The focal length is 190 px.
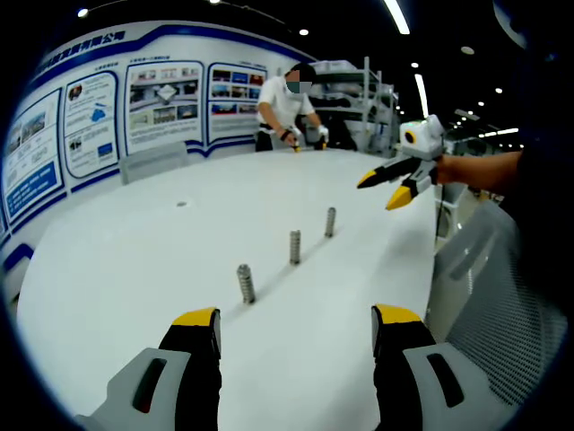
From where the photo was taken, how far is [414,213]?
0.488 meters

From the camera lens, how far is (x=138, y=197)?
1.749 ft

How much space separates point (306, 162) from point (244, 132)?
1.837 metres

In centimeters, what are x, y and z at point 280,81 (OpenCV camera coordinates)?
(-9.7, -115.0, 126.5)

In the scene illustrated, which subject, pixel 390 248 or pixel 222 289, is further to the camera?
pixel 390 248

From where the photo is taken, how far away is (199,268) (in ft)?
0.886

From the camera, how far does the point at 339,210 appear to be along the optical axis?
0.477 meters

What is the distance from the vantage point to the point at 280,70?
7.797 feet

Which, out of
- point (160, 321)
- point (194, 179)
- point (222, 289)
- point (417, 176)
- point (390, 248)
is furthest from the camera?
point (194, 179)

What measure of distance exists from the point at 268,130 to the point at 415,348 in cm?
166.4

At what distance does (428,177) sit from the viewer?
245mm

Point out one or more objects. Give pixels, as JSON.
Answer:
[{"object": "white table", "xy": [126, 260]}]

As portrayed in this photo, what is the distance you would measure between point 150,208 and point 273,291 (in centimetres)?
47.4

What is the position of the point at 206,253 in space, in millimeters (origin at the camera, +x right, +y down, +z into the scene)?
(-148, 58, 305)

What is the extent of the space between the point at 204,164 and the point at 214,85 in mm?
1656

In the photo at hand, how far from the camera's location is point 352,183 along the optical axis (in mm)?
703

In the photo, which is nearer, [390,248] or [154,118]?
[390,248]

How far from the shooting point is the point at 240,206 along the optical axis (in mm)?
478
